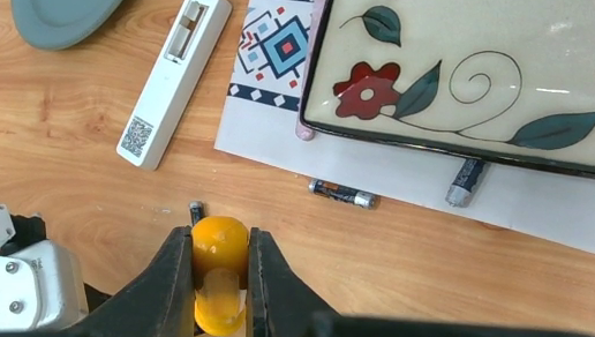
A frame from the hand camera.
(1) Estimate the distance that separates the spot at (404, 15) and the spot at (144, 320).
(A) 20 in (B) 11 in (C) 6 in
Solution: B
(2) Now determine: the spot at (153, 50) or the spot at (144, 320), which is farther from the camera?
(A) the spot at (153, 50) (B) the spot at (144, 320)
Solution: A
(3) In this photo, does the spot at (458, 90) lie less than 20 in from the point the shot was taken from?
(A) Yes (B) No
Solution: A
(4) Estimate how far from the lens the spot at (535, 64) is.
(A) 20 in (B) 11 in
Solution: B
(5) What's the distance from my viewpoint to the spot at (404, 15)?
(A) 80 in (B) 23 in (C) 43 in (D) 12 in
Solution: D
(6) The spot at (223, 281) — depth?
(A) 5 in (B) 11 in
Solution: A
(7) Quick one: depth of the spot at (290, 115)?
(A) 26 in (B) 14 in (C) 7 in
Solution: B
